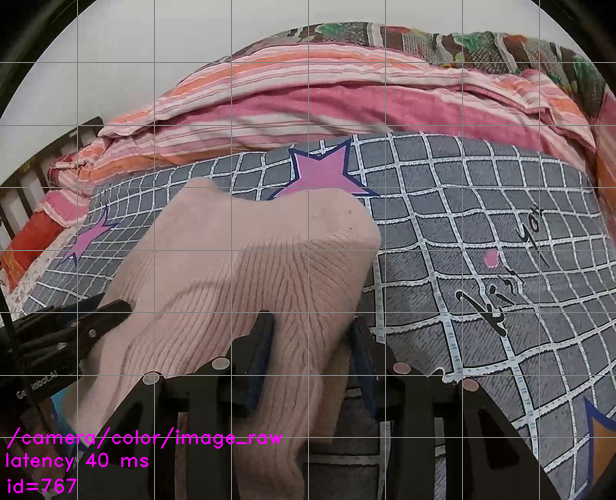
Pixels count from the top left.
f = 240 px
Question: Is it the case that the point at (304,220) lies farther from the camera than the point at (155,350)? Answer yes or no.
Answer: yes

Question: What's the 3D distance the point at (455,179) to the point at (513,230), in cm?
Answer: ~8.9 cm

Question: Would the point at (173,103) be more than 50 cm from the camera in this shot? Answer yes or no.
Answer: no

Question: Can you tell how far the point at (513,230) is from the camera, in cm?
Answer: ~17.8 cm

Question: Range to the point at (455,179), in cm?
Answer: ~22.4 cm

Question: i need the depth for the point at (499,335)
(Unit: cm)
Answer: ~11.1 cm

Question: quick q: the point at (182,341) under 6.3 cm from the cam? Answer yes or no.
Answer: no

